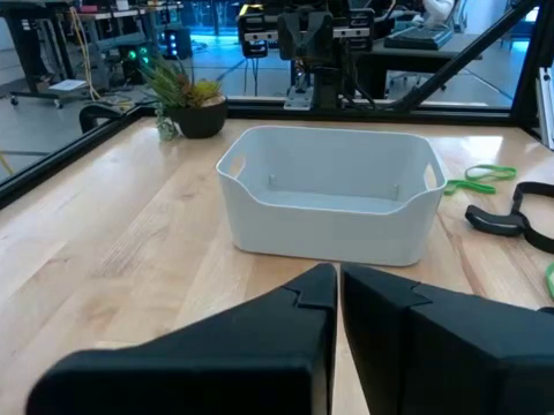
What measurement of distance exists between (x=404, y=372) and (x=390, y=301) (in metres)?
0.013

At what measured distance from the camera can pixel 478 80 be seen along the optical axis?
3.281 meters

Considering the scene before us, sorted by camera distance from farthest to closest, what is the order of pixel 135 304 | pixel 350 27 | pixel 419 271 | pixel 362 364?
1. pixel 350 27
2. pixel 419 271
3. pixel 135 304
4. pixel 362 364

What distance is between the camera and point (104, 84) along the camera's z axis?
3.831m

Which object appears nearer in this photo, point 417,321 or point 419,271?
point 417,321

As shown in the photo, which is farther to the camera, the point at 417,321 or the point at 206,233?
the point at 206,233

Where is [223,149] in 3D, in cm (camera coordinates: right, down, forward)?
(-8.2, -9.0, 58.6)

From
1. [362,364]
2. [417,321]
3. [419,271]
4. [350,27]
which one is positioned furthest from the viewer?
[350,27]

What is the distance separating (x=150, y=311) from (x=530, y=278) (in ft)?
1.045

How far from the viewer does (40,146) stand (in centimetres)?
279.7

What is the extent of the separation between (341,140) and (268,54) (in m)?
0.221

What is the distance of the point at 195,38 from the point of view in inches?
165.23

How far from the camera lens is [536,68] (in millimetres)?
611

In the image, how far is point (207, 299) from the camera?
0.996ft

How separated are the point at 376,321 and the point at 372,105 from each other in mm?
699

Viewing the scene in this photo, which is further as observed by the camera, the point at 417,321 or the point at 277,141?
the point at 277,141

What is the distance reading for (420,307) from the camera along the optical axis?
63mm

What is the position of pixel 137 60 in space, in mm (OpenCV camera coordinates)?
(-1468, -1560, 4048)

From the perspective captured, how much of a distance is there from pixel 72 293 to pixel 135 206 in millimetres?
141

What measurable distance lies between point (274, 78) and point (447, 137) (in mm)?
2746

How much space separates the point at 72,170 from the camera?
1.733 ft

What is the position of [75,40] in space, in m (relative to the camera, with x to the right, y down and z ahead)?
(-1.940, -1.612, 3.713)

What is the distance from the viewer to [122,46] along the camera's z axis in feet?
12.995
